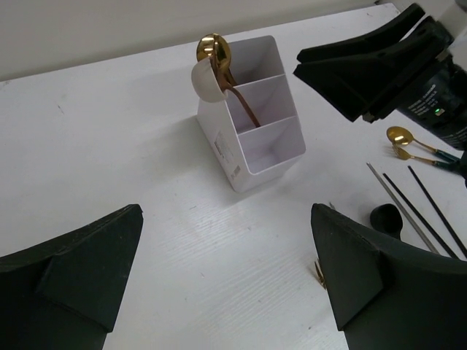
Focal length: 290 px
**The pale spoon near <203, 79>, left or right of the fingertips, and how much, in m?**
That's 0.027 m left.

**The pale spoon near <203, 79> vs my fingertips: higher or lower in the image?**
The pale spoon near <203, 79> is higher in the image.

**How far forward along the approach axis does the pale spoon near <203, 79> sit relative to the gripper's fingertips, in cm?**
Estimated 18.3 cm.

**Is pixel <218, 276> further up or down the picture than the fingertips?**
Pixel <218, 276> is further down in the picture.

